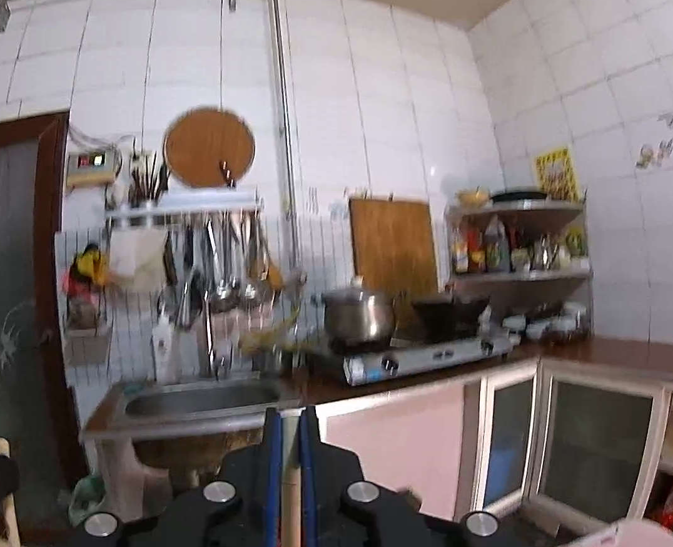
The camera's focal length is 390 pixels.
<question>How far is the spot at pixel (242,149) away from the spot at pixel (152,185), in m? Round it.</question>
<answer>0.39 m</answer>
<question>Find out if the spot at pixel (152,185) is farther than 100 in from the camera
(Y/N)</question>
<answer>N</answer>
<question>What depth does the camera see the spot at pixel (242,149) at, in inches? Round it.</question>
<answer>58 in</answer>
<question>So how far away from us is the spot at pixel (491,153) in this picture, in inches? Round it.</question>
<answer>83 in</answer>
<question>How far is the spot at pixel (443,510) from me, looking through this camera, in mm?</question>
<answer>1200 mm</answer>
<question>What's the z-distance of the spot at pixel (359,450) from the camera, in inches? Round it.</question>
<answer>41 in</answer>
